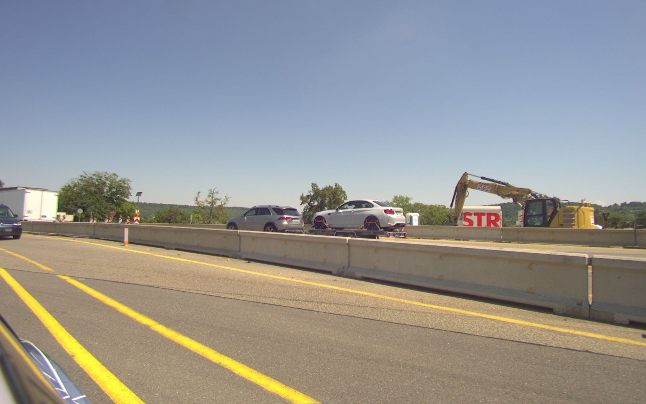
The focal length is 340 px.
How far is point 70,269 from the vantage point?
8.01 meters

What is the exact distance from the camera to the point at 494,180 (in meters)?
23.4

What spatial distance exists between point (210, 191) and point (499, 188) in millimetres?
63122

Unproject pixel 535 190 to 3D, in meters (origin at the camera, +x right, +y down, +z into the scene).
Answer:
(13.98, -0.64, 21.56)

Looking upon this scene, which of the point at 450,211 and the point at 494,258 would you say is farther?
the point at 450,211

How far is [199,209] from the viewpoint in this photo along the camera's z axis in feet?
240

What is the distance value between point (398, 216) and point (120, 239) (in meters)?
12.1

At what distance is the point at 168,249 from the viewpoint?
1217 centimetres

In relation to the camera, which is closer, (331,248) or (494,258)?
(494,258)

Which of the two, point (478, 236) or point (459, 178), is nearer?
point (478, 236)

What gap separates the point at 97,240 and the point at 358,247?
49.1ft

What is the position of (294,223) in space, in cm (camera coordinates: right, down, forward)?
(-117, 107, 1645)

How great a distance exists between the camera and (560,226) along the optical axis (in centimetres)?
1935

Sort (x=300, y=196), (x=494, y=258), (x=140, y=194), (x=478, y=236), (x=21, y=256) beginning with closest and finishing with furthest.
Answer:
(x=494, y=258) → (x=21, y=256) → (x=478, y=236) → (x=140, y=194) → (x=300, y=196)

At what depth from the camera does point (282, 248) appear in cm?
853

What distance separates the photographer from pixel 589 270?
440 cm

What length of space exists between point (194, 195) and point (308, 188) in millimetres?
25409

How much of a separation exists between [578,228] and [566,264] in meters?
14.1

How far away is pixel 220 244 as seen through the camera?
409 inches

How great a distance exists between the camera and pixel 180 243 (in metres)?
11.9

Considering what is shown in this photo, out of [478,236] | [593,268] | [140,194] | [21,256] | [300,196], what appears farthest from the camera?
[300,196]

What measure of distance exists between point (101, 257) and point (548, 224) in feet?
73.1

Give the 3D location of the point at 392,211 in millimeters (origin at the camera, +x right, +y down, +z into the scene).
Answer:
(2978, 422, 13358)
